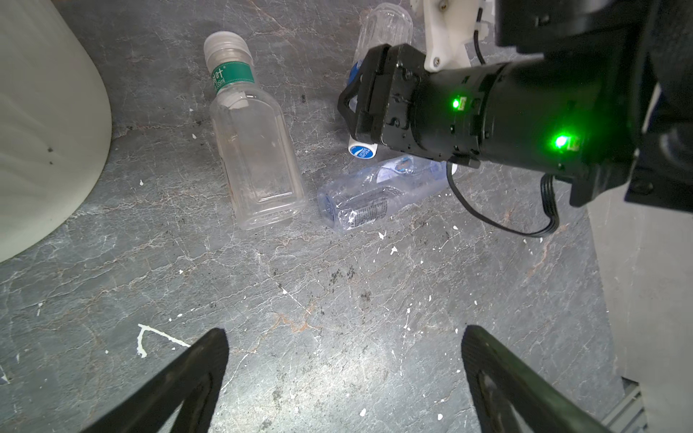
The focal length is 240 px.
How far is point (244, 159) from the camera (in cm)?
18.9
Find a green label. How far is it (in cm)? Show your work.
Position in the image: (232, 71)
Edges: (212, 79), (250, 69)
Size in pixels = sqrt((250 - 212)**2 + (79 - 69)**2) = 39 px
Real size ~ 3.3 cm
Depth = focal length * real size / size in pixels = 240 * 3.3 / 39 = 20.3 cm
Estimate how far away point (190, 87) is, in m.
0.234
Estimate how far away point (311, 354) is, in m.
0.249
